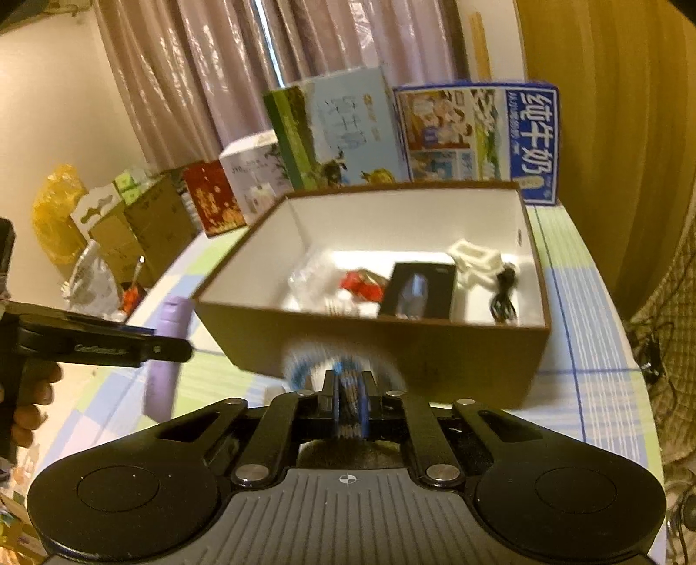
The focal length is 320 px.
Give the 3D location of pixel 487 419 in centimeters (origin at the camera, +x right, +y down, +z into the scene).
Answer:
(3.8, 3.2, 7.8)

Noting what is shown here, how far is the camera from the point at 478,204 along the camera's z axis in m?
0.393

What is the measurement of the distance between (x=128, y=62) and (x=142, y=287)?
4.626 ft

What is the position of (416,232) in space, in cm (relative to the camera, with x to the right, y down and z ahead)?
(10.1, -9.9, 45.8)

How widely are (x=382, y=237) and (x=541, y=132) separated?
0.336 m

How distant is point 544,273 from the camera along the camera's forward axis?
15.43 inches

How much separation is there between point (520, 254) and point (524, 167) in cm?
22.6

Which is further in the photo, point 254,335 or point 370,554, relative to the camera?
point 254,335

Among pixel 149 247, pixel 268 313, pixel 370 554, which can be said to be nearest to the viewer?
pixel 370 554

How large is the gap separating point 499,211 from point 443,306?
16.9cm

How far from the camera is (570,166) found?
52.1 centimetres

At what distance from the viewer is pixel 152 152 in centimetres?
158.4

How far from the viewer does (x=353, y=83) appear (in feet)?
1.398

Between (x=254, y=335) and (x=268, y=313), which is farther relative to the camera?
(x=254, y=335)

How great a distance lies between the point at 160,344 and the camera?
20.5cm

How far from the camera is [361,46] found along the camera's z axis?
1.048m

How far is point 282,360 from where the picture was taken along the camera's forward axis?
0.335m

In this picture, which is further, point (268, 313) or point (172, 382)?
point (268, 313)

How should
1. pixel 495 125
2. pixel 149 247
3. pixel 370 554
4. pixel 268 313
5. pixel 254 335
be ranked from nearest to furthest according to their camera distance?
pixel 370 554 < pixel 268 313 < pixel 254 335 < pixel 495 125 < pixel 149 247

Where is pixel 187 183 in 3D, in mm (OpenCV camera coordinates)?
(-347, -255, 611)

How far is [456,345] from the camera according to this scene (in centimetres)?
23.3

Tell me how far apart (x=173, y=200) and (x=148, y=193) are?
0.549 ft

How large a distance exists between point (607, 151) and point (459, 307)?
533 millimetres
